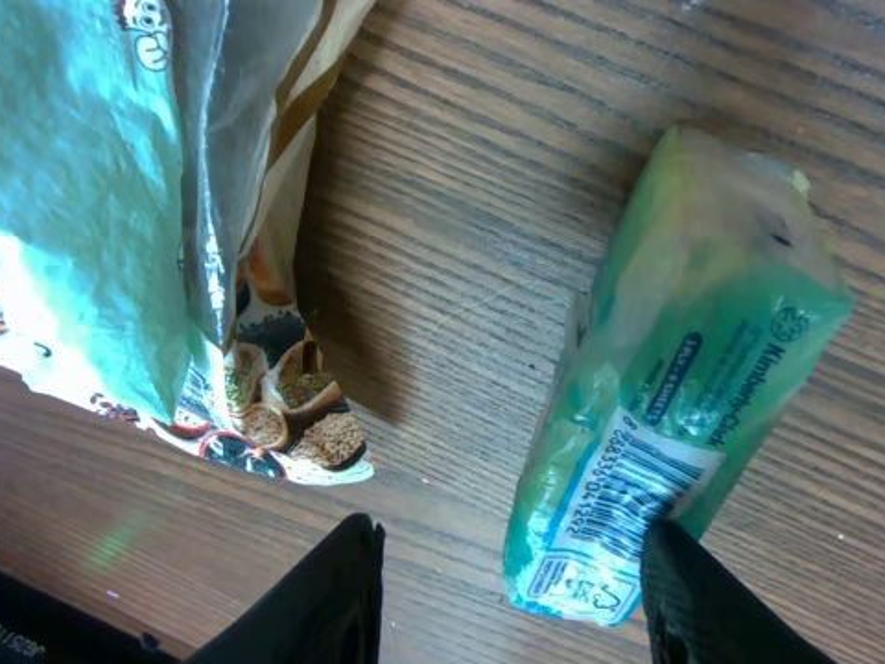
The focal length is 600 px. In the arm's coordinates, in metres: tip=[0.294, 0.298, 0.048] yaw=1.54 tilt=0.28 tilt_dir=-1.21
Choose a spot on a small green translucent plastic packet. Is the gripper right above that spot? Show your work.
Small green translucent plastic packet: at (712, 314)
Going straight down, the gripper lands at: (535, 528)
Offset right in the picture ≈ 0.022 m
Offset up in the picture ≈ 0.043 m
Picture right, in the arm's axes = (cos(yaw), sin(yaw)) = (cos(1.54), sin(1.54)) = (0.031, 1.000)
Picture up, in the arm's axes = (-sin(yaw), cos(yaw)) = (-1.000, 0.031)
Move = offset right × picture right + offset up × picture up = 0.022 × (0.031, 1.000) + 0.043 × (-1.000, 0.031) = (-0.042, 0.023) m
New position = tip + move = (0.294, 0.298) + (-0.042, 0.023) = (0.252, 0.321) m
Length of the move = √((-0.042)² + 0.023²) = 0.048 m
Lined up (within 0.02 m)? 0.048 ≥ 0.02, so no
